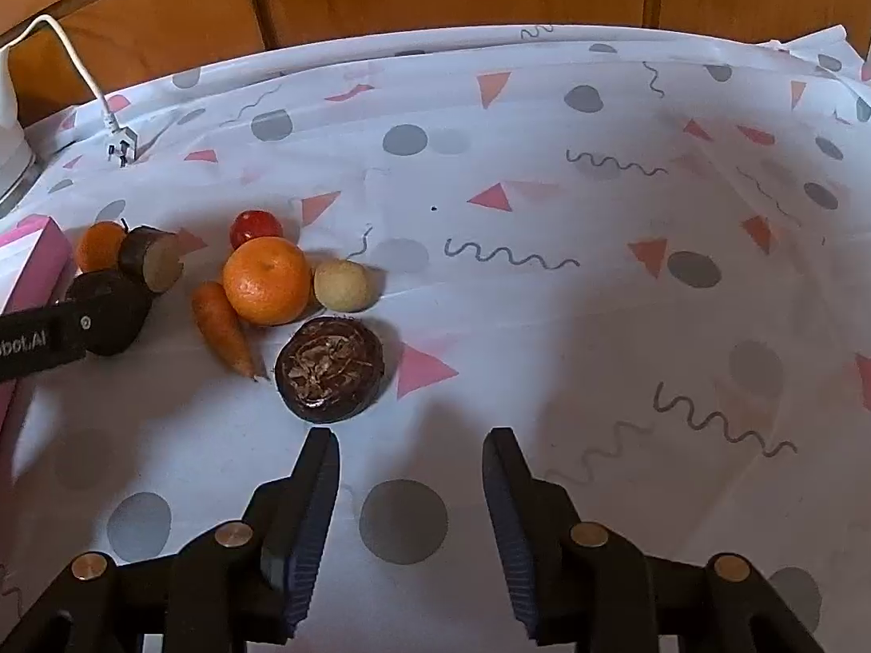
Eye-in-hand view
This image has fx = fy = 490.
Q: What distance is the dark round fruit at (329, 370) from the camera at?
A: Roughly 17.9 cm.
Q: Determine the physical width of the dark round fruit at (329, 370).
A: Roughly 4.3 cm.
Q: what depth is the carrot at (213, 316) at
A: Roughly 20.9 cm.
